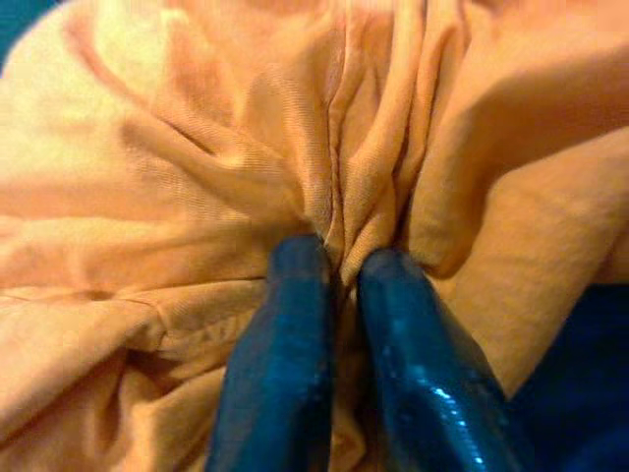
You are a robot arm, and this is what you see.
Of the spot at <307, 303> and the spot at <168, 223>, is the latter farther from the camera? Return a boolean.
True
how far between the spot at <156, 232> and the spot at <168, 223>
Roughly 0.3cm
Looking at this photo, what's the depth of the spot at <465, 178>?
Roughly 8.7cm
